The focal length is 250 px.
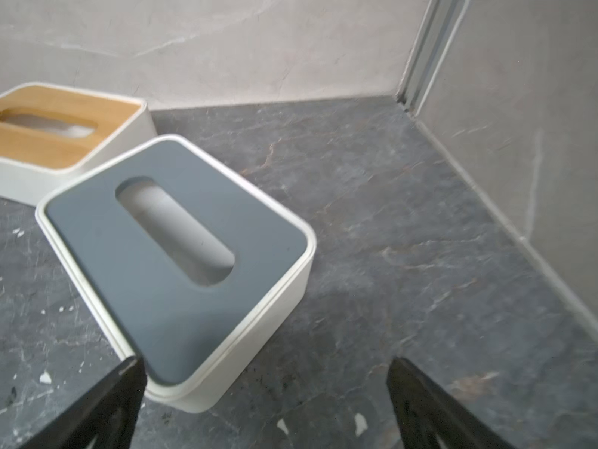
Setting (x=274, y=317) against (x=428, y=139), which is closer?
(x=274, y=317)

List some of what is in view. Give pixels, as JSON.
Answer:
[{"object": "grey-lid box", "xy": [173, 249]}]

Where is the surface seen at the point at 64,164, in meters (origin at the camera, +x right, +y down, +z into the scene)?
(-0.199, -0.047, 0.191)

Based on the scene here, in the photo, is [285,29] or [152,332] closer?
[152,332]

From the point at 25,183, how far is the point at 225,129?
0.220m

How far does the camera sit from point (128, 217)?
16.3cm

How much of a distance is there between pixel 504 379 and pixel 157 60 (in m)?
0.491

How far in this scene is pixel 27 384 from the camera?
0.481 feet

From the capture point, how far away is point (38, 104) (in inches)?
9.73

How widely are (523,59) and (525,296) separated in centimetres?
25.3

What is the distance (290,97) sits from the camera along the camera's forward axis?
0.421 metres

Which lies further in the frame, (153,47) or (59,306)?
(153,47)

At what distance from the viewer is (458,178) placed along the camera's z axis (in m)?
0.314

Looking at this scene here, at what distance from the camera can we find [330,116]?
37.7 cm

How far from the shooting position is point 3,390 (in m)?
0.143

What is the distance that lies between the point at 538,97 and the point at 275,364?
371 mm

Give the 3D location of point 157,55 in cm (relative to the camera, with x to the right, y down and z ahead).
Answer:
(-20.3, -22.6, 33.8)

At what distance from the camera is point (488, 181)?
0.335 metres
